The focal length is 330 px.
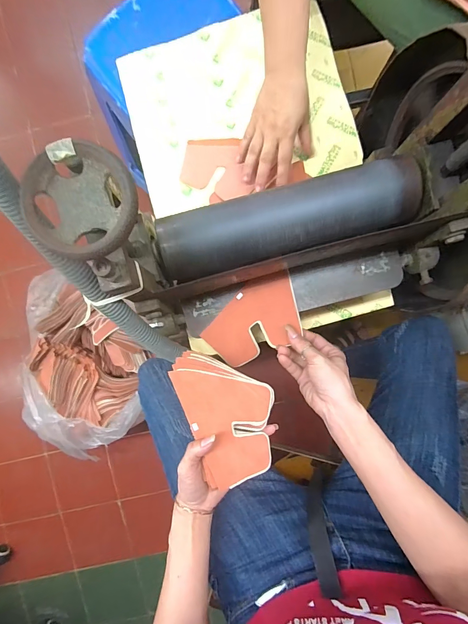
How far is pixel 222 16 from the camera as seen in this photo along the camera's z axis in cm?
61.8

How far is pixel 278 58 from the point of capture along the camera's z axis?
1.565 feet

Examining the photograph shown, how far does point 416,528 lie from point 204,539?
0.777ft

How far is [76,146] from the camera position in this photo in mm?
249

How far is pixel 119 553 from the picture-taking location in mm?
992

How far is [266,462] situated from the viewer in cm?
40.1

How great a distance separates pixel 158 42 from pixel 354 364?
2.339 ft

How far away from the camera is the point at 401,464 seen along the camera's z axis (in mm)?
350

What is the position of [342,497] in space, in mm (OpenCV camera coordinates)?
(153, 264, 445)

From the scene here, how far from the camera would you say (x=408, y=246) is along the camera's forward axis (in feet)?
1.512

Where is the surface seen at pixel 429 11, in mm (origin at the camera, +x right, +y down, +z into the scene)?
(256, -389, 507)

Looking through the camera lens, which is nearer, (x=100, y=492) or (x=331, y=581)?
(x=331, y=581)

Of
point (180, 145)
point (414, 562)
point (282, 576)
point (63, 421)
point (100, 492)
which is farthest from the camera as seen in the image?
point (100, 492)

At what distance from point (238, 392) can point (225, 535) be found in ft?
0.685

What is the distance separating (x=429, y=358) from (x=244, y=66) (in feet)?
1.824

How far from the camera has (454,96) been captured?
0.355 m

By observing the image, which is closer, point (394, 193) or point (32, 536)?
point (394, 193)

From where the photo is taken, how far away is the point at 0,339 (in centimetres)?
104.8

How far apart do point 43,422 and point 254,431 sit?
0.615 m

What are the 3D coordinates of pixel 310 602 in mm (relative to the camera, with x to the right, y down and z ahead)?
(78, 294, 303)

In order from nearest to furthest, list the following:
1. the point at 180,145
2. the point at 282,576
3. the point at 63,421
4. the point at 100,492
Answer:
1. the point at 282,576
2. the point at 180,145
3. the point at 63,421
4. the point at 100,492

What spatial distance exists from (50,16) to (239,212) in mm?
1146

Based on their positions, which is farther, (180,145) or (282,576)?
(180,145)
